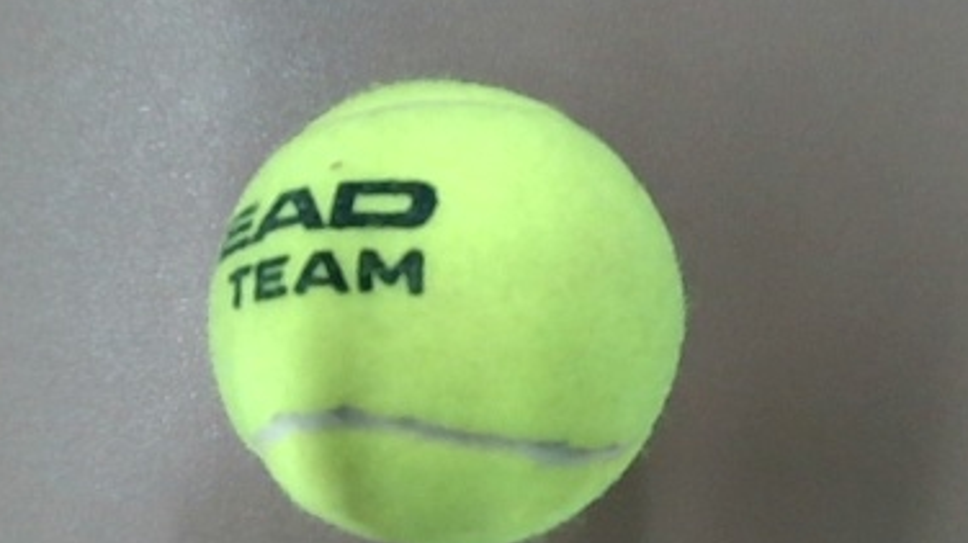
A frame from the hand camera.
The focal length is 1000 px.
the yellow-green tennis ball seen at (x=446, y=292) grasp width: 6.0 cm
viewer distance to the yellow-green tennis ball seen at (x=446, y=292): 11.3 cm
